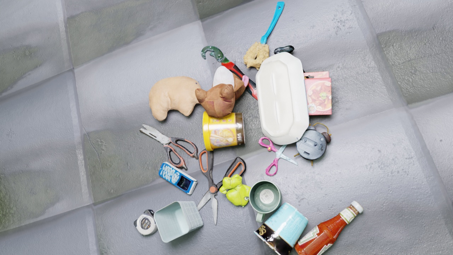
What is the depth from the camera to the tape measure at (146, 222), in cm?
98.5
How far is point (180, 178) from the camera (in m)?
0.984
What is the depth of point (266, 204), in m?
0.844
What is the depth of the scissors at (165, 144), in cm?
103.6
